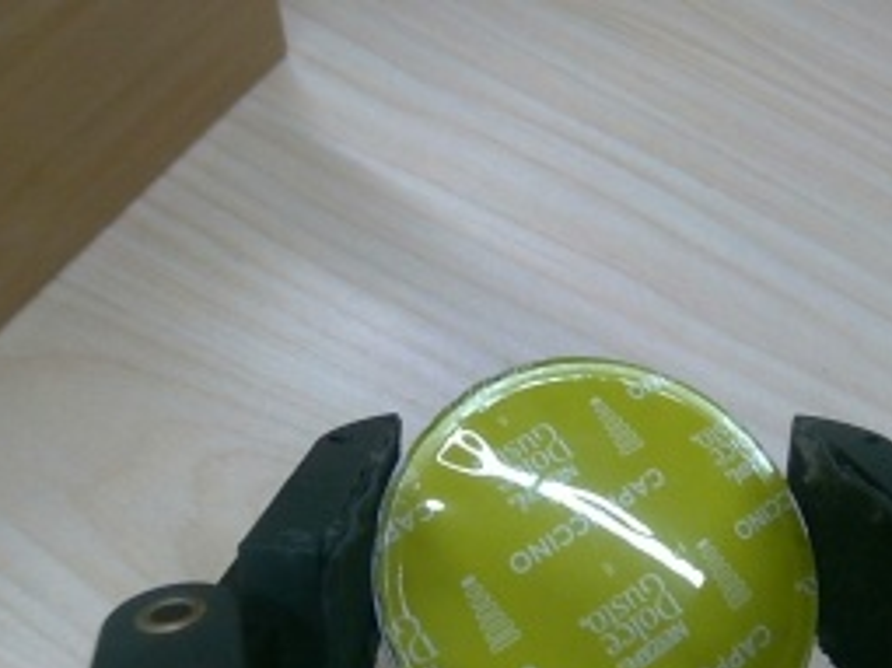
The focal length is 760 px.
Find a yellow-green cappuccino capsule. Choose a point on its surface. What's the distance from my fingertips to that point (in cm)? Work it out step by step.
Where the fingertips would meet: pixel (587, 463), depth ≈ 11.2 cm
Yellow-green cappuccino capsule: pixel (596, 575), depth ≈ 7.5 cm
Ahead = object depth − fingertip depth = 7.5 − 11.2 = -3.7 cm
Right of the fingertips ≈ -0.2 cm
Down from the fingertips ≈ 0.9 cm
Distance = √(ahead² + right² + down²) = √((-3.7)² + (-0.2)² + 0.9²) = 3.8 cm
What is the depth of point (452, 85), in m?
0.19
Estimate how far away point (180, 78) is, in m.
0.16
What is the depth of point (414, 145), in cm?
18.3
